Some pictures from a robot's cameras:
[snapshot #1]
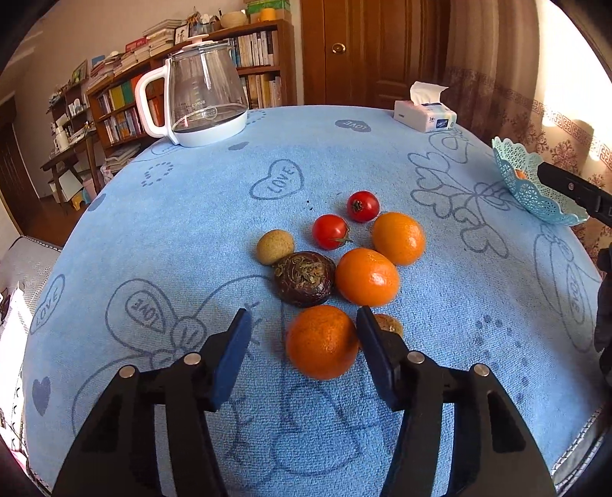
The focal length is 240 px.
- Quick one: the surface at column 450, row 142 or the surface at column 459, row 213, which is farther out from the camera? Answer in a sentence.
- When the surface at column 459, row 213 and the surface at column 450, row 142 are compared by camera distance, the farther is the surface at column 450, row 142.
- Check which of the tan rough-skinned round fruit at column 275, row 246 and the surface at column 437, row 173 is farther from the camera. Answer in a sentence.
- Measured from the camera, the farther of the tan rough-skinned round fruit at column 275, row 246 and the surface at column 437, row 173 is the surface at column 437, row 173.
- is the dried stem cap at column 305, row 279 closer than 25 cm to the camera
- yes
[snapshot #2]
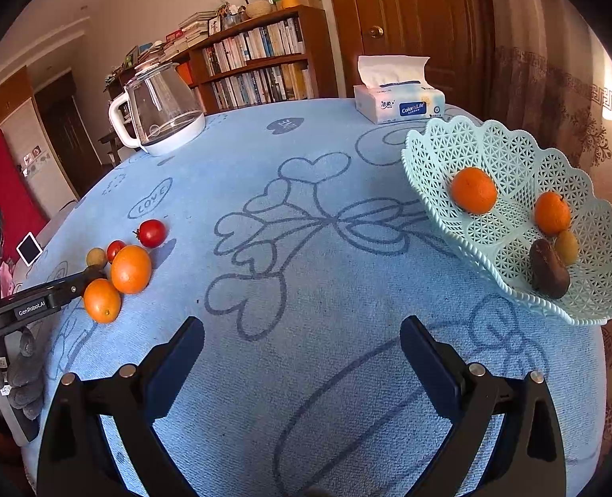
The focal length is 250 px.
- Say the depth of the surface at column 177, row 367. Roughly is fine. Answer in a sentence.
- The distance from the camera to the surface at column 177, row 367 is 8 cm.
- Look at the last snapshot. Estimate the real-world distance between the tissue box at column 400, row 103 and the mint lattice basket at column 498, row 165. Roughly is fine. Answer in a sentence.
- From the tissue box at column 400, row 103 to the mint lattice basket at column 498, row 165 it is 18 cm.
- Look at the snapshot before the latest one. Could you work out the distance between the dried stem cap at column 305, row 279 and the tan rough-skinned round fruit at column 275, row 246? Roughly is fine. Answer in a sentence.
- A string stretched from the dried stem cap at column 305, row 279 to the tan rough-skinned round fruit at column 275, row 246 would measure 4 cm.
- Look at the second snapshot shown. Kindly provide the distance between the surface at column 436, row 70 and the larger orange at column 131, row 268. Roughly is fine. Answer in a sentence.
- Between the surface at column 436, row 70 and the larger orange at column 131, row 268, the distance is 135 cm.
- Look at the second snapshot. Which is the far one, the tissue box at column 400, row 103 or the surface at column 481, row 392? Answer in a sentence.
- Of the two, the tissue box at column 400, row 103 and the surface at column 481, row 392, the farther is the tissue box at column 400, row 103.
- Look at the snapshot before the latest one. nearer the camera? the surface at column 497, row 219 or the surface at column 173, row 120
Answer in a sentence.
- Measured from the camera, the closer of the surface at column 497, row 219 and the surface at column 173, row 120 is the surface at column 497, row 219.
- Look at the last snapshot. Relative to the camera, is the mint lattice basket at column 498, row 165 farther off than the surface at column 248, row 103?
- no
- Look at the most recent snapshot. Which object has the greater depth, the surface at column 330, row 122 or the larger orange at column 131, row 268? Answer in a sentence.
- Seen from the camera, of the surface at column 330, row 122 and the larger orange at column 131, row 268 the further one is the surface at column 330, row 122.
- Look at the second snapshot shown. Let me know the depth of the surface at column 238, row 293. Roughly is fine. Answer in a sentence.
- The surface at column 238, row 293 appears at a camera distance of 16 cm.
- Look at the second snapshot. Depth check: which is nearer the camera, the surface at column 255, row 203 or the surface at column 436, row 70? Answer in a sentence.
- When the surface at column 255, row 203 and the surface at column 436, row 70 are compared by distance to the camera, the closer is the surface at column 255, row 203.
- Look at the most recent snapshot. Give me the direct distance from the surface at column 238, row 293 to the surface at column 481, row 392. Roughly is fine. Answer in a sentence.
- The surface at column 238, row 293 and the surface at column 481, row 392 sit about 15 cm from each other.
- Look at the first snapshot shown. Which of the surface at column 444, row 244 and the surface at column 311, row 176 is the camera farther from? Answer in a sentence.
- Between the surface at column 444, row 244 and the surface at column 311, row 176, the more distant from the lens is the surface at column 311, row 176.
